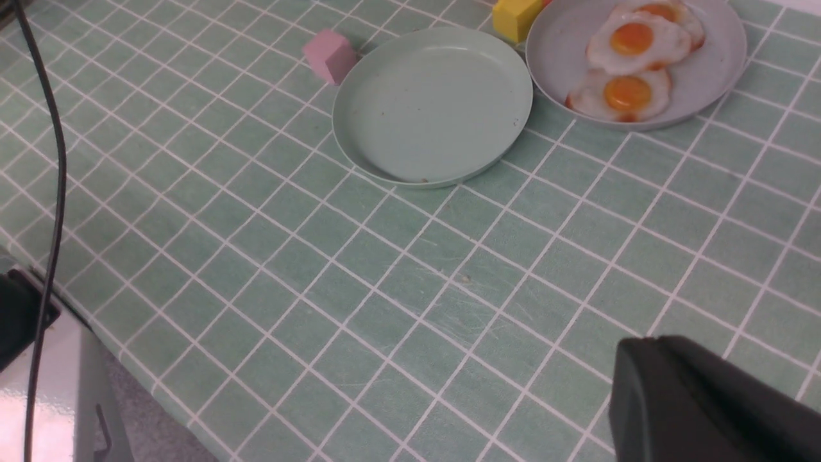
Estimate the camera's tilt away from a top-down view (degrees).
33
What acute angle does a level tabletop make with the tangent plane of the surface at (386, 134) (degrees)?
2
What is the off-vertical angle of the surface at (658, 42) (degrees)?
87
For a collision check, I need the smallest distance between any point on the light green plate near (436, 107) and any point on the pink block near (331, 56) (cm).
1.5
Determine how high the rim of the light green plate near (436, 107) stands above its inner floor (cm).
1.4
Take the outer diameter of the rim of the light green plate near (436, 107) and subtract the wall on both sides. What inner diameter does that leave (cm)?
17.8
